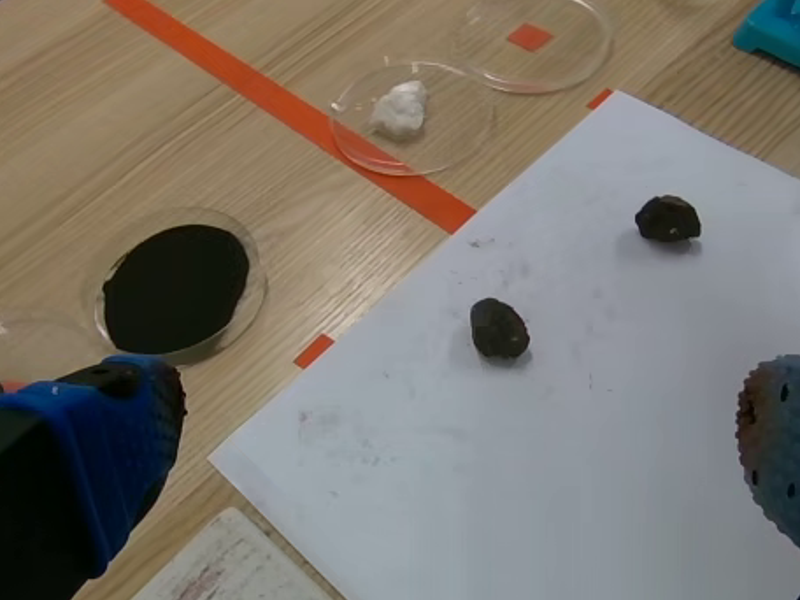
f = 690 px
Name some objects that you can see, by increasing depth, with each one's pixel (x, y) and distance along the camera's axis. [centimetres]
dark rock: [499, 330], 29.4 cm
dark rock: [669, 218], 31.4 cm
clear petri dish: [183, 297], 33.1 cm
black powder: [178, 288], 33.4 cm
white mineral chunk: [400, 114], 36.7 cm
clear petri dish: [460, 120], 37.8 cm

